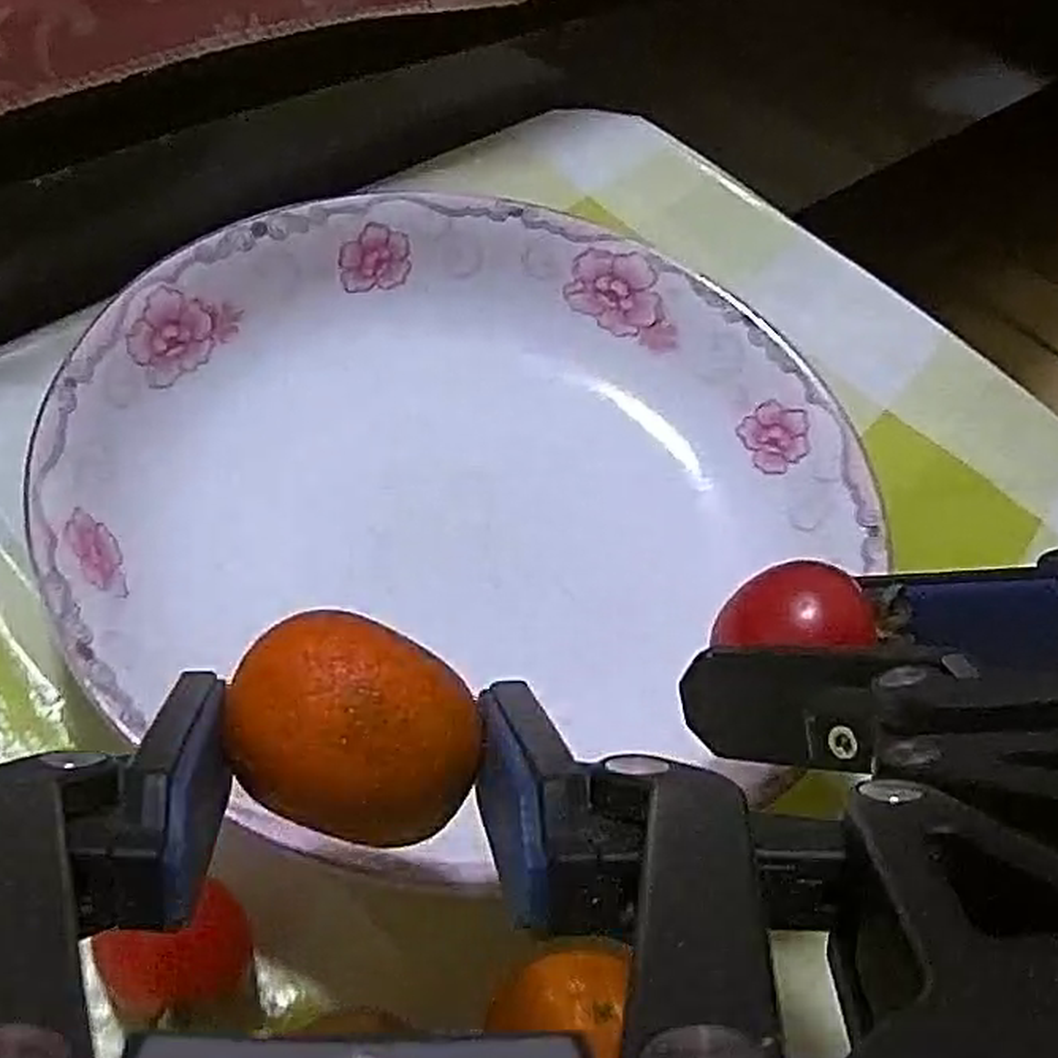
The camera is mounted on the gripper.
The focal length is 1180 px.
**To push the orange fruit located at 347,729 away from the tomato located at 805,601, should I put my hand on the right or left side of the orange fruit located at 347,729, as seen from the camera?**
right

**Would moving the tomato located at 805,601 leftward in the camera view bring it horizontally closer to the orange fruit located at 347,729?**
yes

